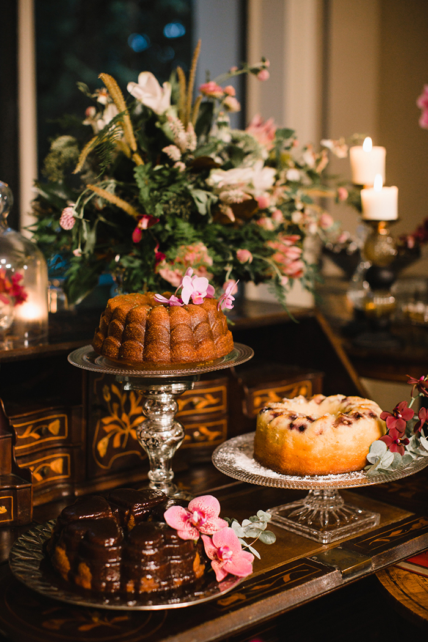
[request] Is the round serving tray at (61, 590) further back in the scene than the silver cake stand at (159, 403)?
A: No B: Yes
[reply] A
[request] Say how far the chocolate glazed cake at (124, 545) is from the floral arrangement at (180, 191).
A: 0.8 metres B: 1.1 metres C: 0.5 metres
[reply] A
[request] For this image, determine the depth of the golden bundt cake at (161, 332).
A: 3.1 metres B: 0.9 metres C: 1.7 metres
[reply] C
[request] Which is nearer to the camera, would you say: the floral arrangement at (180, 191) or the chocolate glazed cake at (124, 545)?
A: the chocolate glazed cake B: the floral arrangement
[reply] A
